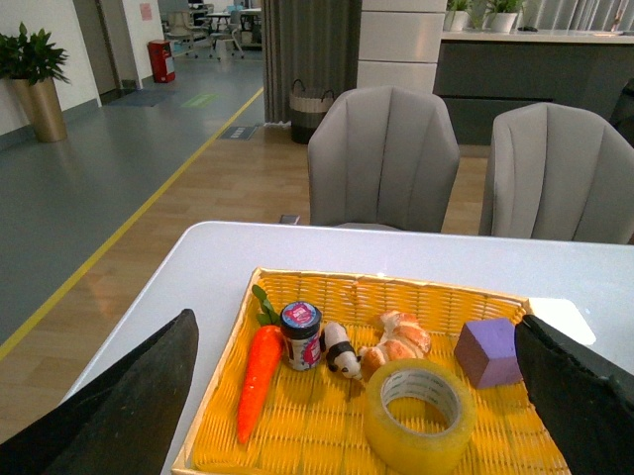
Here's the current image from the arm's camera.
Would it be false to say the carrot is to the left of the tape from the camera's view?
no
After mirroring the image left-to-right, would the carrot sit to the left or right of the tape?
right
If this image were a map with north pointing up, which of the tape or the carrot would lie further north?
the carrot
